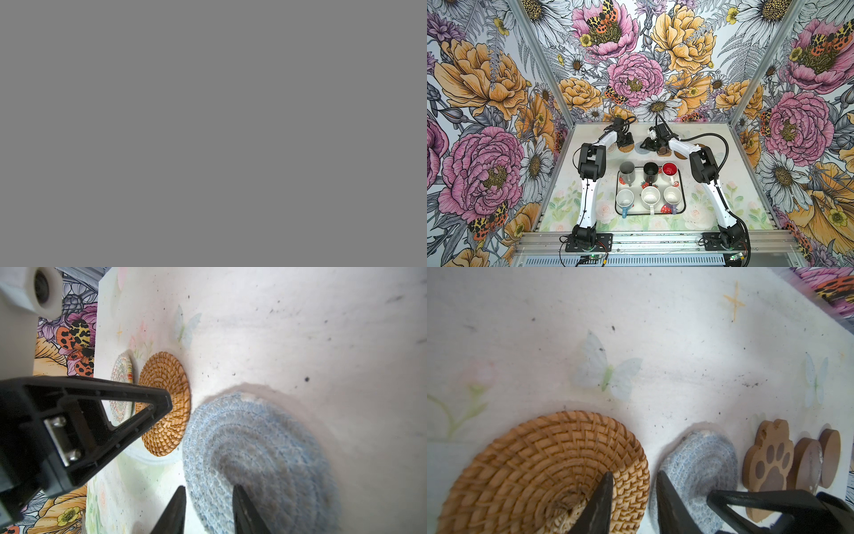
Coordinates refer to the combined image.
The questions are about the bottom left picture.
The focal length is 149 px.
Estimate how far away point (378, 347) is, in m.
0.061
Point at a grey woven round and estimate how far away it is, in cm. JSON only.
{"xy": [266, 452], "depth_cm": 8.5}
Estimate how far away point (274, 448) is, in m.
0.082
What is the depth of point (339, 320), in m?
0.069
